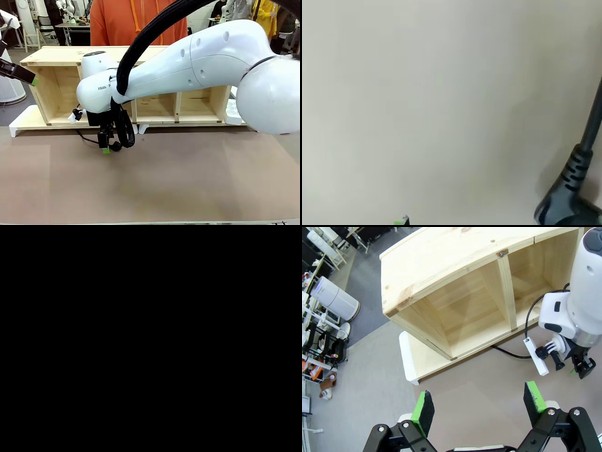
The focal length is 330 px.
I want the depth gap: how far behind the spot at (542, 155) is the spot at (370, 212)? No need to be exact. In this image, the spot at (370, 212) is behind the spot at (542, 155) by roughly 4 centimeters.
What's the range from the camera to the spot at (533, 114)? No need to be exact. The camera sees the spot at (533, 114) at a depth of 18 centimeters.
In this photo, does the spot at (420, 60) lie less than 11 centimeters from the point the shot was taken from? No
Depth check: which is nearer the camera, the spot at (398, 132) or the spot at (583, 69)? Looking at the spot at (398, 132) and the spot at (583, 69), the camera sits closer to the spot at (583, 69).
